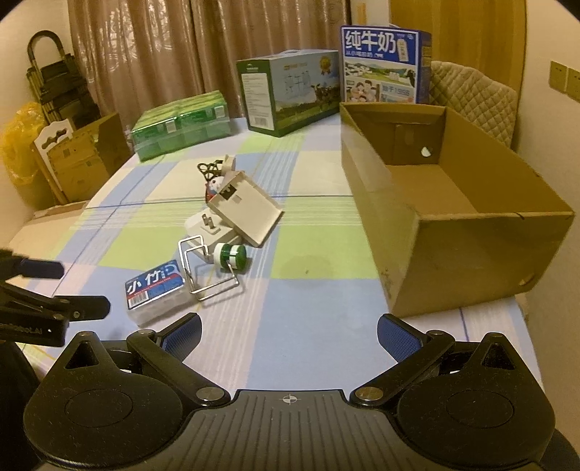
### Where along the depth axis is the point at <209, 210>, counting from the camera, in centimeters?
40.1 centimeters.

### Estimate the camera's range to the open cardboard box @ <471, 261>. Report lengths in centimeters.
20.1 centimeters.

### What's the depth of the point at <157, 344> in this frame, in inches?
3.4 inches.

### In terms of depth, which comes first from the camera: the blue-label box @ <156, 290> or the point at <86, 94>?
The blue-label box @ <156, 290>.

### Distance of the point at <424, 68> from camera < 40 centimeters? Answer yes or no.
No.

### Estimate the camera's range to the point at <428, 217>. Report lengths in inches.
6.9 inches.

